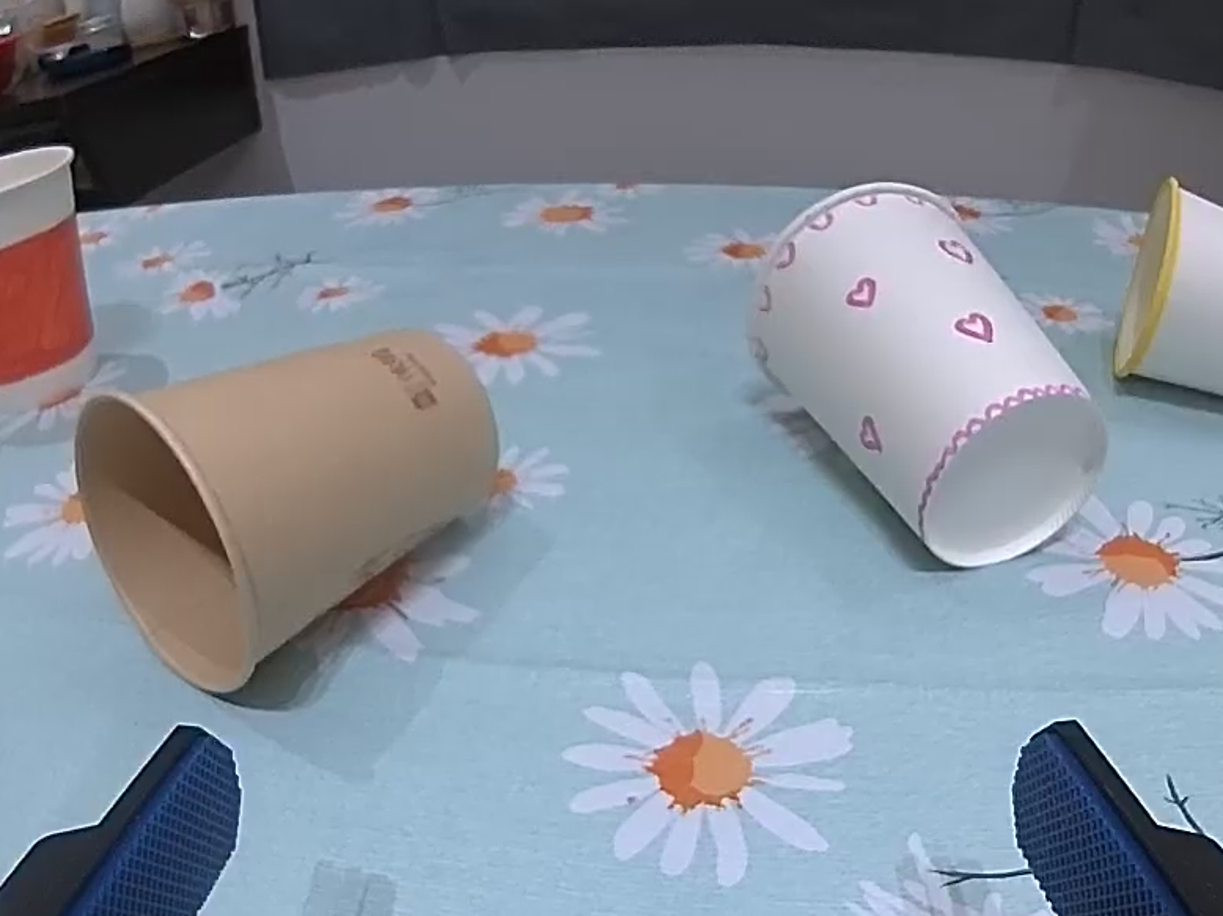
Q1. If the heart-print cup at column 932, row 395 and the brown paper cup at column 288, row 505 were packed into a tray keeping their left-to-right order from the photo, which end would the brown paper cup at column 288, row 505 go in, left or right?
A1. left

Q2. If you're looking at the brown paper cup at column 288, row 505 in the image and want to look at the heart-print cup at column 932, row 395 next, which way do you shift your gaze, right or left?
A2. right

